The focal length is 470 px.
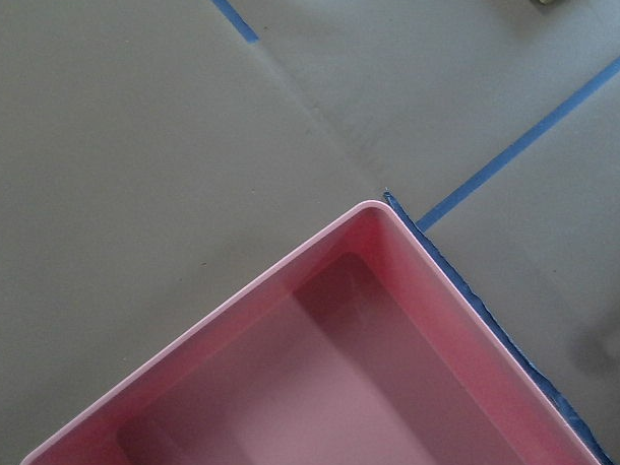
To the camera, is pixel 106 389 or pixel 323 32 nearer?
pixel 106 389

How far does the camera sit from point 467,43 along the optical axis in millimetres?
402

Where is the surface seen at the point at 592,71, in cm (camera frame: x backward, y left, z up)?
(-40.1, -24.0, 13.7)

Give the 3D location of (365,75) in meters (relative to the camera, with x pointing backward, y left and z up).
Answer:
(-0.393, -0.046, 0.130)

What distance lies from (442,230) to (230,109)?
19.5 centimetres

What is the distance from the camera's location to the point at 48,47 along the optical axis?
0.387m

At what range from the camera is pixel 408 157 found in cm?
38.0

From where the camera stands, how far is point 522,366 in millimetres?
351

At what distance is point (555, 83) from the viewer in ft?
1.305

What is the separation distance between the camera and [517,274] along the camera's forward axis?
36.5 centimetres

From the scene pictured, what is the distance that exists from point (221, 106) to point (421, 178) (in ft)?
0.560

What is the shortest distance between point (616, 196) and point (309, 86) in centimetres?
26.4

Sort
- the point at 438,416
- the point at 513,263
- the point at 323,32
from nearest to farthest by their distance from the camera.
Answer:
the point at 438,416 < the point at 513,263 < the point at 323,32

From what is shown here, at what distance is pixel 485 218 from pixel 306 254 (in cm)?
17.3

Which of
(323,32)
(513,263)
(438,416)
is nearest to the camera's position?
(438,416)

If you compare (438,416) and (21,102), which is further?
(21,102)

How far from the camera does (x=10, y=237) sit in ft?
1.171

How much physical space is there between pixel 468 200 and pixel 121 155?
27.5 cm

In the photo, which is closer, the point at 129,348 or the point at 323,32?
the point at 129,348

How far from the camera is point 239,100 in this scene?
384 mm

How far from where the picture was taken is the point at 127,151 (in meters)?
0.373

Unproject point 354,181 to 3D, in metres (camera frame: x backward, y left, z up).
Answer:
(-0.375, -0.035, 0.041)

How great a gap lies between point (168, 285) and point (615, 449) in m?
0.352
